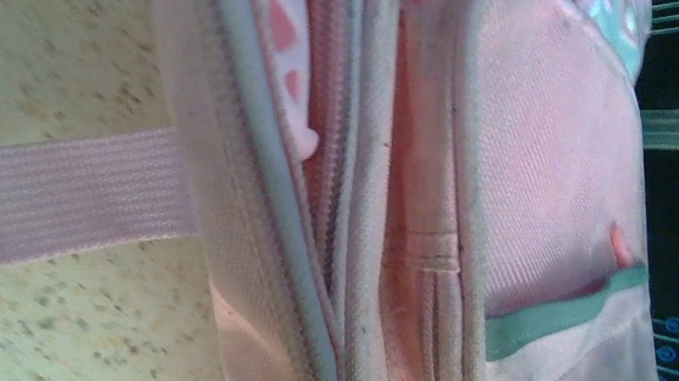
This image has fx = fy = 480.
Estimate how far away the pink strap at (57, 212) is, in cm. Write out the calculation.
True size ~ 2.9 cm
Opposite edges: (45, 144), (65, 252)
Apparent size = sqrt((65 - 45)**2 + (252 - 144)**2) = 110 px
Distance from the camera = focal length * true size / apparent size = 480 * 2.9 / 110 = 12.7 cm
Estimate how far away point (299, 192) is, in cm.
7.2
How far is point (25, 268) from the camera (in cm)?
12.8
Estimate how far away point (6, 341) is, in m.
0.128
